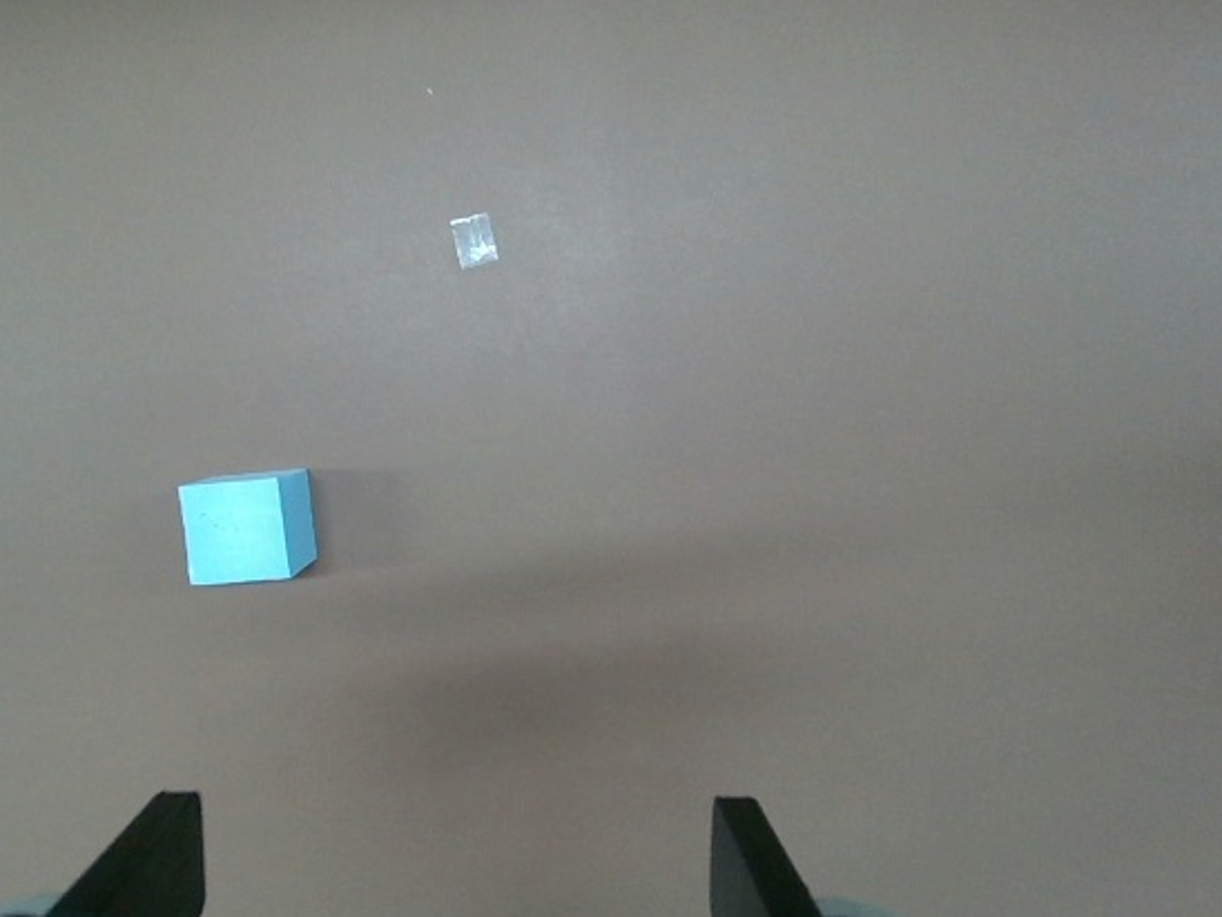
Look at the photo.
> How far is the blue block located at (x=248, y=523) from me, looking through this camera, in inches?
Depth: 19.9in.
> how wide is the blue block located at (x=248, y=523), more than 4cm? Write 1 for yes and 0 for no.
1
